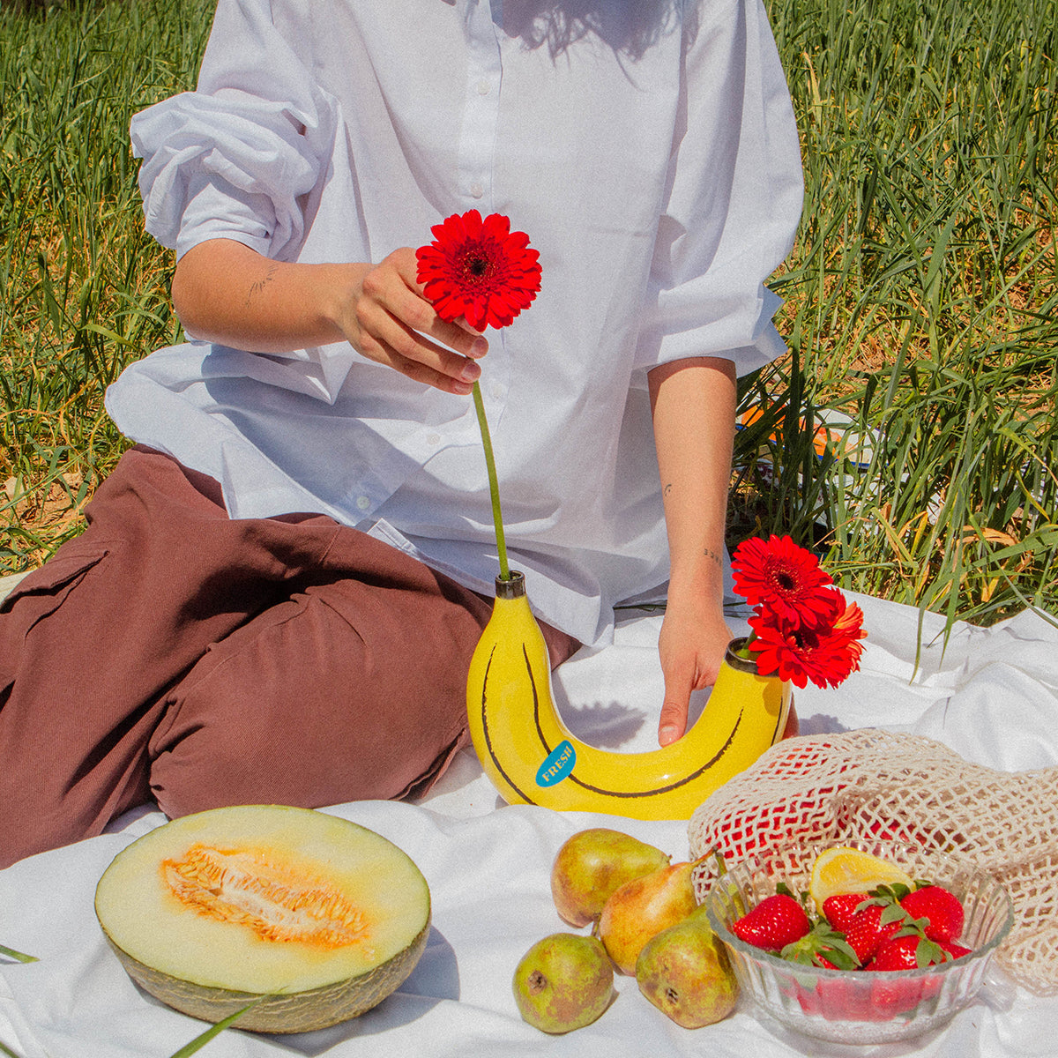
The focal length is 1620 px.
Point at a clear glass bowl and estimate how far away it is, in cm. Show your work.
Pixel: (861, 989)
Endpoints: (718, 935), (993, 953)
Size in the image = sqrt((993 - 718)**2 + (953 - 935)**2) = 276 px
Actual size ~ 14.4 cm
Distance from the camera = focal length * actual size / size in the image = 1620 * 14.4 / 276 = 84.5 cm
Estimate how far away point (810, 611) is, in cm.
95.1
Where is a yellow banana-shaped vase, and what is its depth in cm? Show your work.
Pixel: (587, 768)
Endpoints: (466, 702), (756, 758)
Size in the image = sqrt((756 - 466)**2 + (758 - 702)**2) = 295 px
Actual size ~ 19.1 cm
Distance from the camera = focal length * actual size / size in the image = 1620 * 19.1 / 295 = 104.9 cm
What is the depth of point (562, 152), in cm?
109.2
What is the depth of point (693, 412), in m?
1.144
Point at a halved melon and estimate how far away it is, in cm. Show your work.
Pixel: (266, 916)
Endpoints: (95, 904), (428, 926)
Size in the image = sqrt((428 - 95)**2 + (926 - 904)**2) = 334 px
Actual size ~ 18.2 cm
Distance from the camera = focal length * actual size / size in the image = 1620 * 18.2 / 334 = 88.3 cm
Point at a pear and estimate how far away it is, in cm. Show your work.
Pixel: (688, 972)
Endpoints: (670, 926), (707, 1024)
Size in the image = sqrt((707 - 670)**2 + (1024 - 926)**2) = 105 px
Actual size ~ 5.7 cm
Distance from the camera = focal length * actual size / size in the image = 1620 * 5.7 / 105 = 87.9 cm
